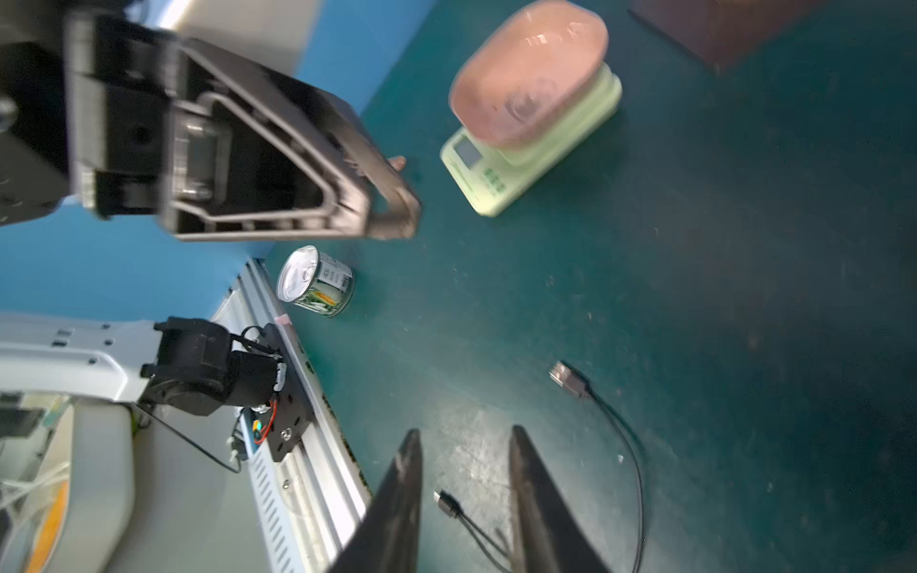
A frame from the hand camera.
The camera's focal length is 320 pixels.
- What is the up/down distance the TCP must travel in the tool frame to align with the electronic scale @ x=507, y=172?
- 2.1 centimeters up
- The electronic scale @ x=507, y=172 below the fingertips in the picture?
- no
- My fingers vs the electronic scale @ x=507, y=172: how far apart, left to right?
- 5.1 centimeters right
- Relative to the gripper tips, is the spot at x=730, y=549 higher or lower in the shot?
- lower
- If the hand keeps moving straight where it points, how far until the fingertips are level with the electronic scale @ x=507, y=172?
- 29.3 centimeters
